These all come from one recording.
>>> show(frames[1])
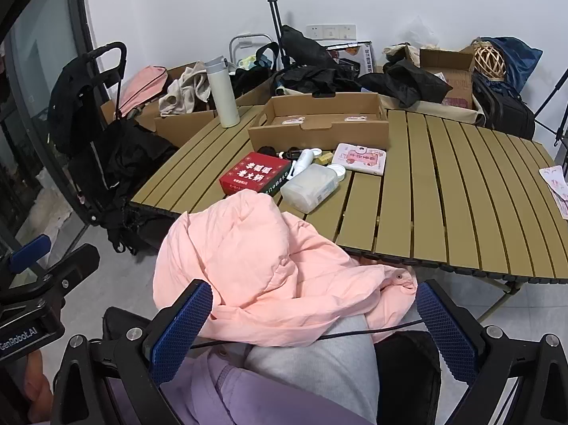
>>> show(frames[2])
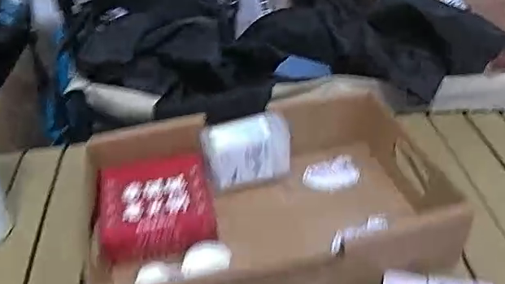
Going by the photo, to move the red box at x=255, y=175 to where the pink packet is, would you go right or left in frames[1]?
right

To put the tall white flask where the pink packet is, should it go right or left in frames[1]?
right

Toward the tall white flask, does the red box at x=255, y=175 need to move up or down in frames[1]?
up

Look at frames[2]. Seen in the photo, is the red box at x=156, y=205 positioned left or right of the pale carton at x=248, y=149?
left

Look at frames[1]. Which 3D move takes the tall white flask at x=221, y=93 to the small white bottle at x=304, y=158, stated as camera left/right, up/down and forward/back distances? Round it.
right: 0.25 m, down: 0.24 m, back: 0.13 m

